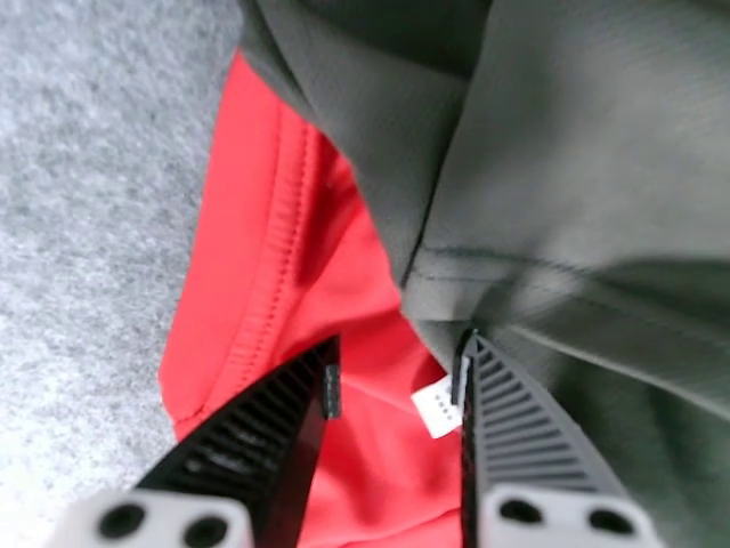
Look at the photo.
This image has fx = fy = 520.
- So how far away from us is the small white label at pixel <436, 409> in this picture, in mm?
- ~143 mm
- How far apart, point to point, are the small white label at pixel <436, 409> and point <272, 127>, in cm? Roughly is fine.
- ~9 cm
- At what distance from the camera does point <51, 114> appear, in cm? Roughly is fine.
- ~13 cm
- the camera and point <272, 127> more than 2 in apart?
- yep
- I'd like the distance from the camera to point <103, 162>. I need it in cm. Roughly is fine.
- ~13 cm
